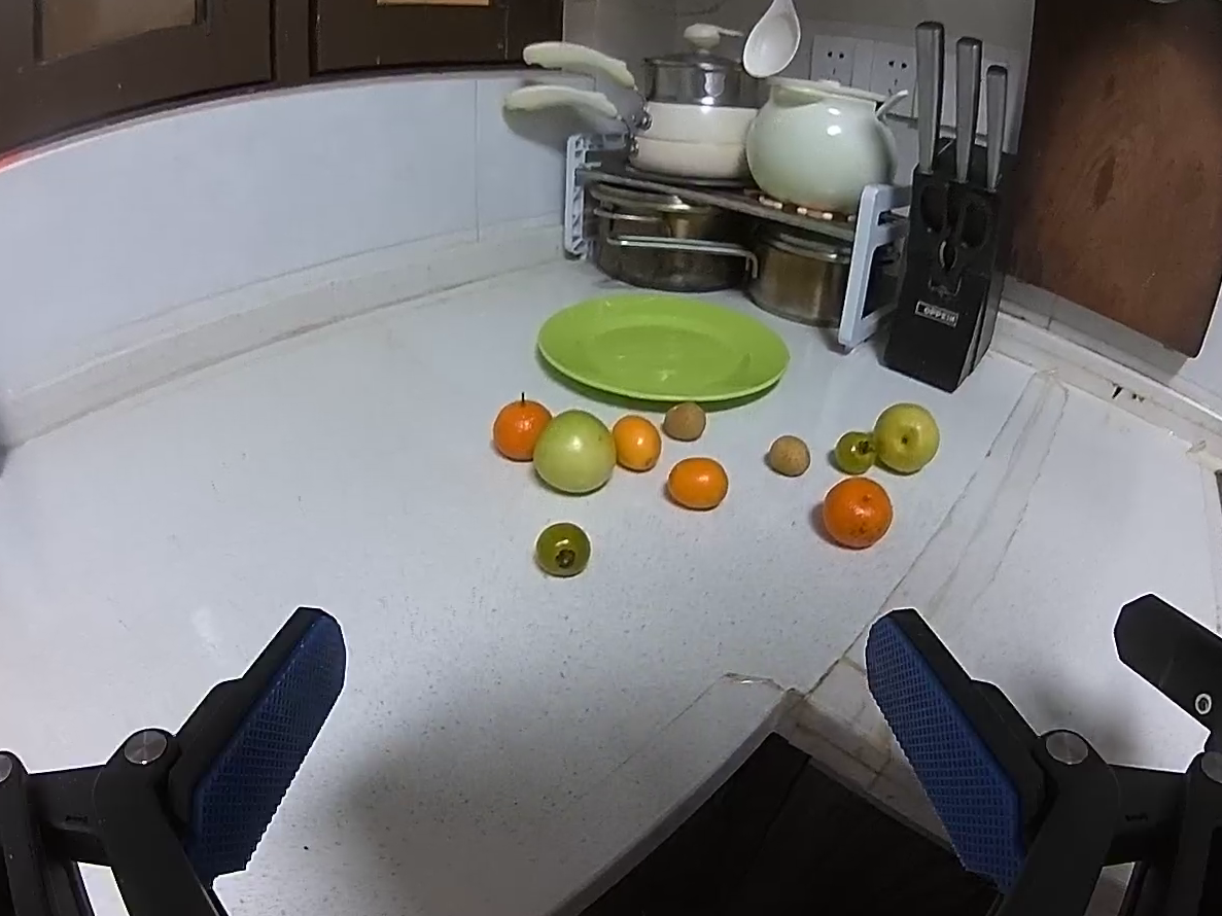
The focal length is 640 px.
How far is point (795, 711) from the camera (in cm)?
26.9
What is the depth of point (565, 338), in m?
0.57
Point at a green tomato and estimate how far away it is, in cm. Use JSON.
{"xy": [563, 544], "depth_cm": 32.4}
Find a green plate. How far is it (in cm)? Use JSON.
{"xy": [661, 350], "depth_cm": 57.4}
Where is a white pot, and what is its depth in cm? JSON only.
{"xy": [821, 140], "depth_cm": 52.4}
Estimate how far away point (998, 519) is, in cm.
38.0
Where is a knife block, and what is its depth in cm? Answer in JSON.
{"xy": [958, 234], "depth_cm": 46.8}
